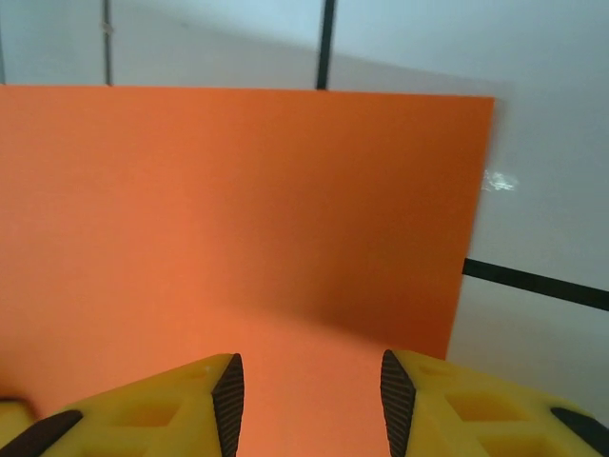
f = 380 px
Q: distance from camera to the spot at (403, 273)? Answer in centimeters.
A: 9.6
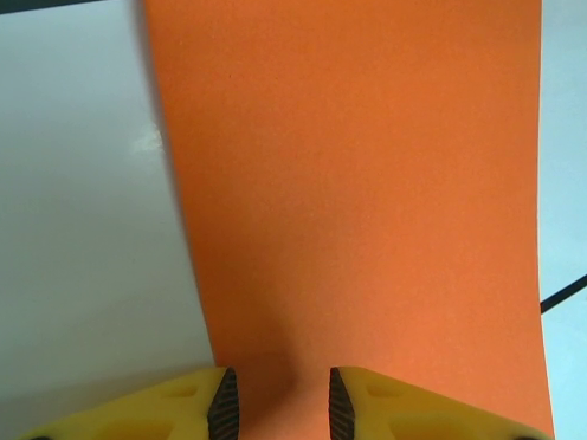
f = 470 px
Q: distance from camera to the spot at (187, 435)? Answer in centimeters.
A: 6.3
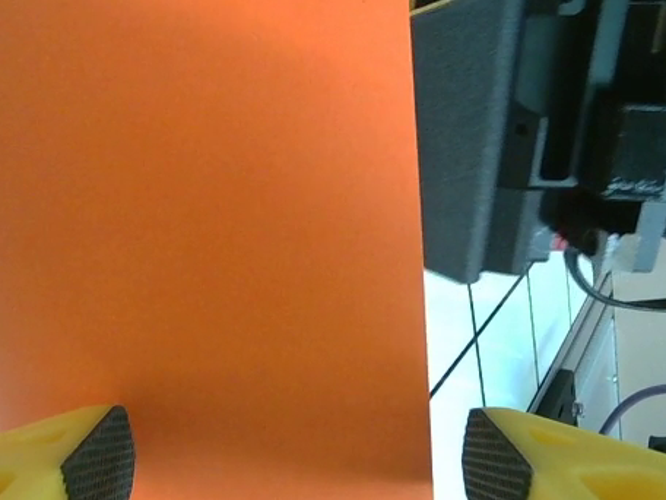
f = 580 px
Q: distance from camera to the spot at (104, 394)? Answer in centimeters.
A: 9.3
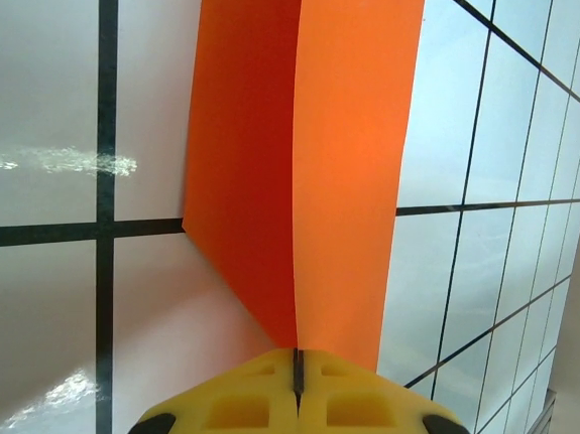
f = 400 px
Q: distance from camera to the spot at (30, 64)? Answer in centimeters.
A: 7.6
